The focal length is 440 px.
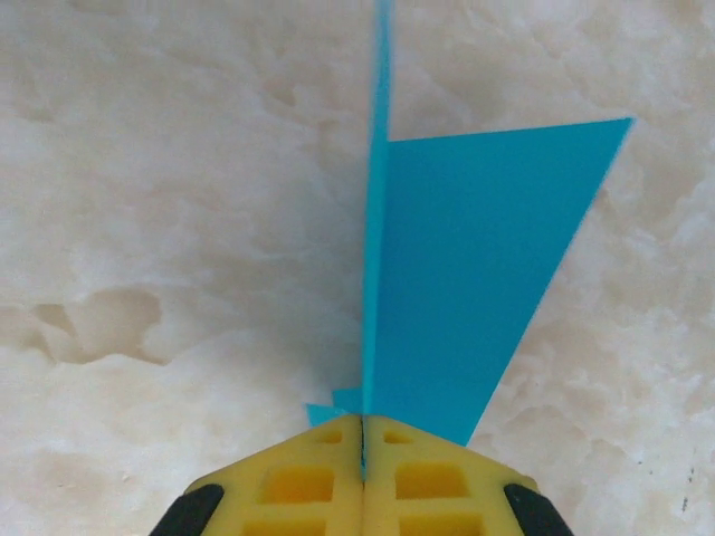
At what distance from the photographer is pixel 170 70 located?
16.5 centimetres

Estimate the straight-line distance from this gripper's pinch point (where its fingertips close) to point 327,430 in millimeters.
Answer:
14

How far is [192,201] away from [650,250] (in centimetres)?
21.6

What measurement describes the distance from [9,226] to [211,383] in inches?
3.42

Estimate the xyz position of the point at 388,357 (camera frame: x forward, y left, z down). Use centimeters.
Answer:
(18.6, -1.3, 3.6)

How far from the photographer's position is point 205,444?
158 mm

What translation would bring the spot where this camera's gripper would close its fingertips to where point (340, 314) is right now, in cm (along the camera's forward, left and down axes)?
(8.1, 0.8, -1.9)

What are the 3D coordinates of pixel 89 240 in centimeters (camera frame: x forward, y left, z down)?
(15.4, 9.4, -1.1)

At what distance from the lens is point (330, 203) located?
6.97 inches

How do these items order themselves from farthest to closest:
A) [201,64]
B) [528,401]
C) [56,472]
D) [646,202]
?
[646,202]
[528,401]
[201,64]
[56,472]

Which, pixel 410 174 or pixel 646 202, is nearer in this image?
pixel 410 174

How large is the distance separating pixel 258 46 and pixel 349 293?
0.105 m

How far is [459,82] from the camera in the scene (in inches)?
7.77

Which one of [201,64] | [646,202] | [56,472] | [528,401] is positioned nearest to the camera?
[56,472]

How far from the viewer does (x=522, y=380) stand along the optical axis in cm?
19.3

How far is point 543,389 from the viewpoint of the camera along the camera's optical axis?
0.195 metres

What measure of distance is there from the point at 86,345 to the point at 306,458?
0.116 m

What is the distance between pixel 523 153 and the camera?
0.670 ft

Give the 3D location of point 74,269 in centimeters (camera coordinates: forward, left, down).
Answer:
(15.2, 9.9, -0.1)

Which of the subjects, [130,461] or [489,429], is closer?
[130,461]

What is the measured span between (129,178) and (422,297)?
12.5 cm

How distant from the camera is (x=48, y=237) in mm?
150

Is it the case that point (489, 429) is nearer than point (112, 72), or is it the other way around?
point (112, 72)

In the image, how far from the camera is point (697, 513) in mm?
212

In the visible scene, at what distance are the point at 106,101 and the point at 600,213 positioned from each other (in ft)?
0.717

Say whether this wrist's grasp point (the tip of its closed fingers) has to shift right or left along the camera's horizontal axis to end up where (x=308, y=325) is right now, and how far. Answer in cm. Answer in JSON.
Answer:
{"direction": "left", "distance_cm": 2.0}

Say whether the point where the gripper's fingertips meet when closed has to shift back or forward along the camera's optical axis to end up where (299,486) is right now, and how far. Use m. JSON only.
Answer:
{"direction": "back", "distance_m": 0.022}
